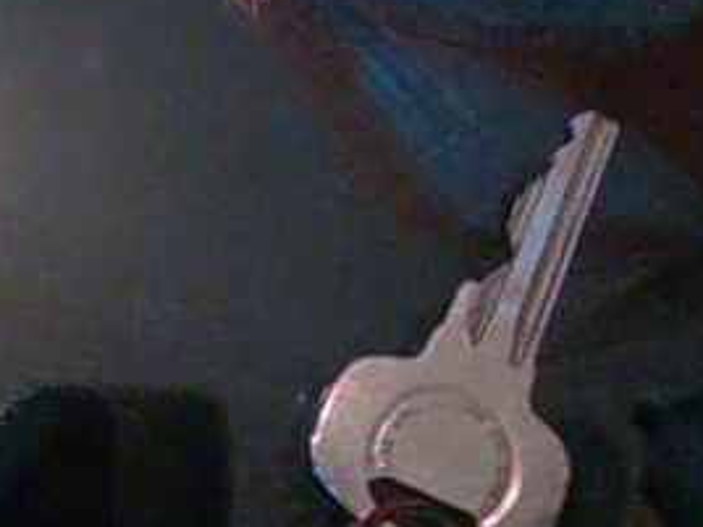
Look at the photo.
<question>Can you tell how far the silver key seen at (465,402) is from the camera? [mm] Just the number.</question>
<answer>110</answer>
<question>In this picture, how far from the camera is the spot at pixel (171,347)? [mm] Just the number.</question>
<answer>113</answer>
<question>Estimate how far from the lens the spot at pixel (177,22) is. [mm] Just the number.</question>
<answer>118</answer>
<question>Looking at this photo, what's the depth of the spot at pixel (379,478)? [mm] Just the number.</question>
<answer>107</answer>
<question>Give me the range from the camera to the spot at pixel (289,64). [mm] Just the number.</question>
<answer>120</answer>
<question>Please report the distance between the lens and the spot at pixel (444,229). [mm] Just the number.</question>
<answer>120</answer>
